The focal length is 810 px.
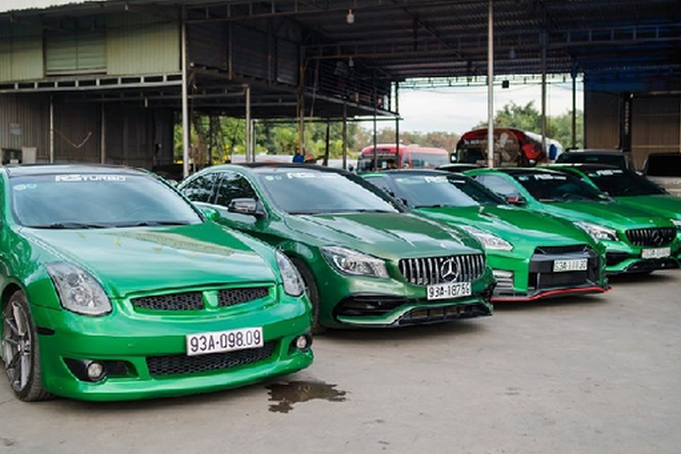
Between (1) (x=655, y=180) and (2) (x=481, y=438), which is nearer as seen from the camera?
(2) (x=481, y=438)

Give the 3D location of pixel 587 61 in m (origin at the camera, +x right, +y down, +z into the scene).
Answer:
(8.92, -5.98, 29.51)

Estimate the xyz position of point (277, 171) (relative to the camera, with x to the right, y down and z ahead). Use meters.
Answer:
(-0.60, -0.54, 7.78)

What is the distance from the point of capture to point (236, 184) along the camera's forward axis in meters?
7.80

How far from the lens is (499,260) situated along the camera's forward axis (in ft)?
25.7

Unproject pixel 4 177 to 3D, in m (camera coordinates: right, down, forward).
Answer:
(-2.43, -0.36, 5.80)

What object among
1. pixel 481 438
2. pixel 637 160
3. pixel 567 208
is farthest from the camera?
pixel 637 160

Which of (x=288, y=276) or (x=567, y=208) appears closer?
(x=288, y=276)

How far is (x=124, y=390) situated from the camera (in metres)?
4.27

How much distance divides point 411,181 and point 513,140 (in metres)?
21.4

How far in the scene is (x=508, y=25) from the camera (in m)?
23.8

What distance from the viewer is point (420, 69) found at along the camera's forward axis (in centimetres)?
3163

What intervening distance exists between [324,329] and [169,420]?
252 cm

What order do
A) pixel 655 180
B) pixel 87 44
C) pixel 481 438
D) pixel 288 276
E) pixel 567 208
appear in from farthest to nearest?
pixel 87 44 → pixel 655 180 → pixel 567 208 → pixel 288 276 → pixel 481 438

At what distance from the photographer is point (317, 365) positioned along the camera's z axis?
224 inches

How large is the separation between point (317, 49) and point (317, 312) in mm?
21378

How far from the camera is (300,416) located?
14.7 feet

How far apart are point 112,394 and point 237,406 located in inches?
29.4

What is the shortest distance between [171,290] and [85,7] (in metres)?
16.7

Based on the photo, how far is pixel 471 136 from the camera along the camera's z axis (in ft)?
99.2

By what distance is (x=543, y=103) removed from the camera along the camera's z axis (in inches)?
812

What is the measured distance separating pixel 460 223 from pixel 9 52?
59.8ft

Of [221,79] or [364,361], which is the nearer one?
[364,361]
